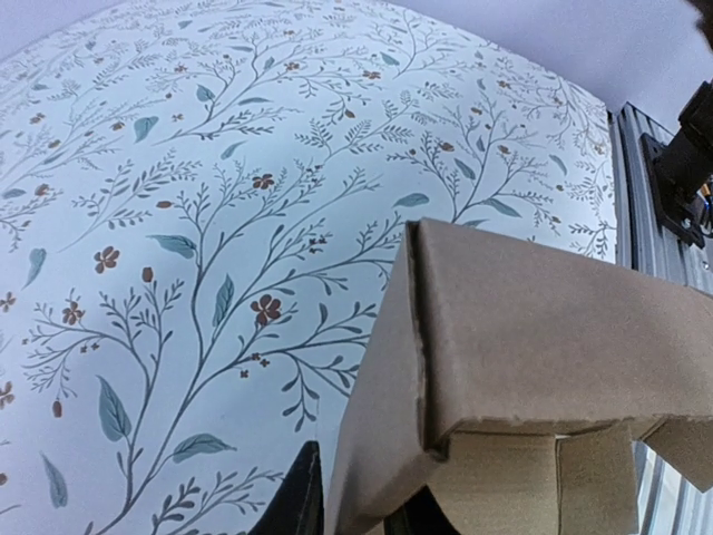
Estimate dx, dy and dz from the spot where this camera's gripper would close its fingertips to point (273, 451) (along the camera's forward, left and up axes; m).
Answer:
(0.049, 0.033, -0.026)

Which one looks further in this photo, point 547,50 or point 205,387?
point 547,50

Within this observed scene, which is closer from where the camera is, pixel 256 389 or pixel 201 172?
pixel 256 389

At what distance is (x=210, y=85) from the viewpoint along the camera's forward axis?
28.7cm

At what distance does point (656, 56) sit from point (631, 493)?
1.964 feet

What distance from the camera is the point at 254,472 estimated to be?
135mm

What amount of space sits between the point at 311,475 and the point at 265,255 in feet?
0.450

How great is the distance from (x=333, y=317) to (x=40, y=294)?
0.163 metres

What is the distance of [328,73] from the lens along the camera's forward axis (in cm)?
32.3

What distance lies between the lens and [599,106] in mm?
421

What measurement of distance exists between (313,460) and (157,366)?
0.353ft

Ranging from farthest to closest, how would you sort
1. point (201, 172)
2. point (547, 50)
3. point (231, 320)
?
point (547, 50) → point (201, 172) → point (231, 320)

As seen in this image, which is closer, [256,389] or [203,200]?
[256,389]

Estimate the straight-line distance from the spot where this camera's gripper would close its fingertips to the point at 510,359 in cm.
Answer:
5.8

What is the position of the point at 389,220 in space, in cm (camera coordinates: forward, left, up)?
(22.5, -2.2, 2.5)

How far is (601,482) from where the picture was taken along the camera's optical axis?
130 millimetres

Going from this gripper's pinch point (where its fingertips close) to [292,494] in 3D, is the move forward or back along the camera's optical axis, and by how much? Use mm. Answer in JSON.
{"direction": "back", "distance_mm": 26}

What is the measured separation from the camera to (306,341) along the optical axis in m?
0.173

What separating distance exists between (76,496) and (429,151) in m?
0.301

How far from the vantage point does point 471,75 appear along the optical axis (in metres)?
0.376

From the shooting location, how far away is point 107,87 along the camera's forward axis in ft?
0.897

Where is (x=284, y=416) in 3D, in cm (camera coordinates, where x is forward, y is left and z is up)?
(15.1, 2.9, -6.6)

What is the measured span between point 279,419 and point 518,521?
0.372ft

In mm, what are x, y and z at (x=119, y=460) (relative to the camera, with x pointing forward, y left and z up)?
(125, 99, -84)

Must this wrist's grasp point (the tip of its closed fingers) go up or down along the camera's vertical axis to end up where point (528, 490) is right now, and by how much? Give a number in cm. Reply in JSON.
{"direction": "down", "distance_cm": 4.5}

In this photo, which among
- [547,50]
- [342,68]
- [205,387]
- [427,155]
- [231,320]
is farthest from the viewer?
[547,50]

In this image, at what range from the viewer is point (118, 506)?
0.373 ft
